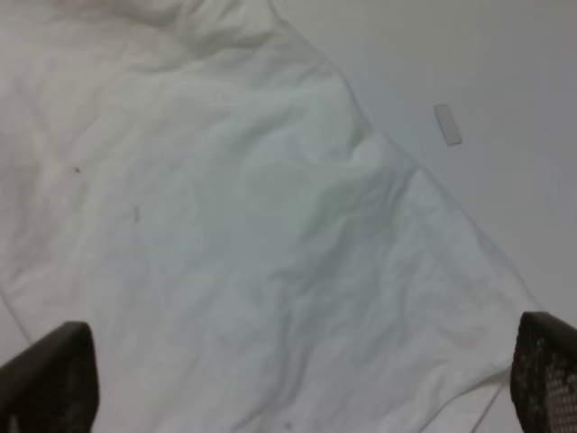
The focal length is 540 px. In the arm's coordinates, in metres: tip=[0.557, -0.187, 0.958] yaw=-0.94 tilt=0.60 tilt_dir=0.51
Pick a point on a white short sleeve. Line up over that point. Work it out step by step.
White short sleeve: at (225, 225)
Going straight down, the gripper lands at: (268, 341)
Error right in the picture ≈ -0.026 m
Error up in the picture ≈ 0.068 m
Picture right, in the arm's axes = (cos(yaw), sin(yaw)) = (cos(-0.94), sin(-0.94)) = (0.590, -0.808)
Picture up, in the arm's axes = (-sin(yaw), cos(yaw)) = (0.808, 0.590)
Move = error right × picture right + error up × picture up = -0.026 × (0.590, -0.808) + 0.068 × (0.808, 0.590) = (0.040, 0.061) m
Target = tip + move = (0.557, -0.187) + (0.040, 0.061) = (0.597, -0.126) m
Length of the move = √(0.040² + 0.061²) = 0.073 m
Lined up already (within 0.02 m)? 0.073 ≥ 0.02, so no
